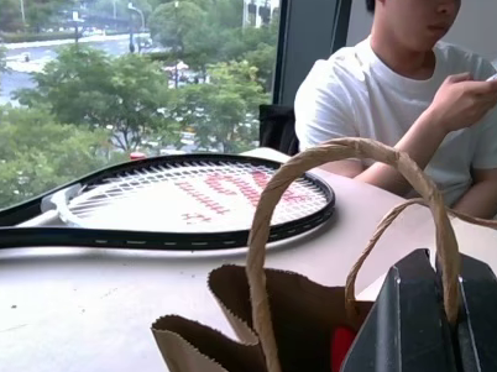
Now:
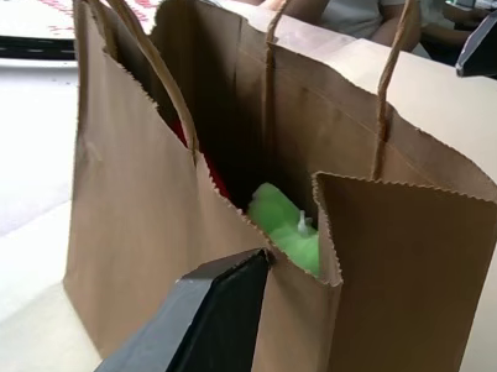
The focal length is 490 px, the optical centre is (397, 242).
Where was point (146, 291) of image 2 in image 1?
out of view
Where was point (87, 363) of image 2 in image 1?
out of view
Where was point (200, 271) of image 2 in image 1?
on the gripper
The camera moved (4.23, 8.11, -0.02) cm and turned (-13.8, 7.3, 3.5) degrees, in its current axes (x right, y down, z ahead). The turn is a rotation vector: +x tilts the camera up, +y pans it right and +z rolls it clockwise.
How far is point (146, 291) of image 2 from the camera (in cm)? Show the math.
Same point in image 1: out of view, so can't triangulate
Depth: about 16.8 cm
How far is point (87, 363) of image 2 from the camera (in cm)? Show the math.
Same point in image 1: out of view, so can't triangulate
Depth: about 21.9 cm
